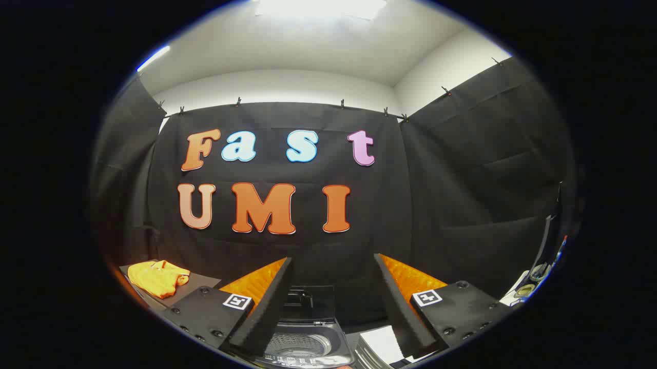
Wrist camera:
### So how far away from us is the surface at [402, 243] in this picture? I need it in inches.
42 inches

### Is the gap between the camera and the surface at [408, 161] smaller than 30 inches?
Nope

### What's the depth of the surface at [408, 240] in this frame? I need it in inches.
43 inches

